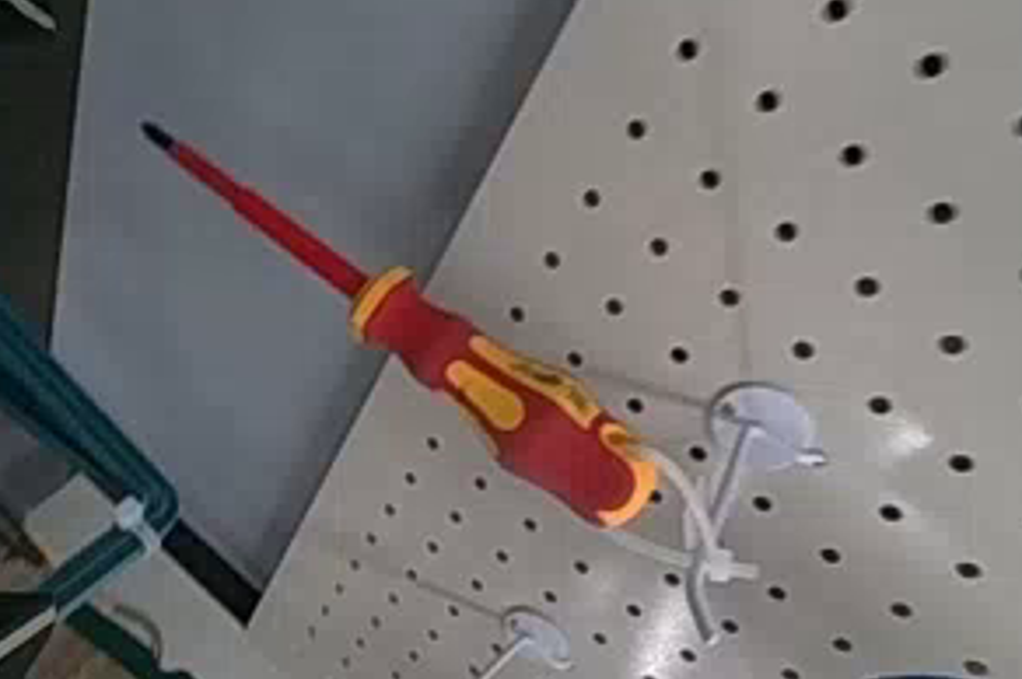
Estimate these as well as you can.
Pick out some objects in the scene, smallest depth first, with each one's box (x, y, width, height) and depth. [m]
- red yellow screwdriver: [144, 122, 514, 406]; 0.205 m
- white pegboard hook: [686, 382, 140, 262]; 0.266 m

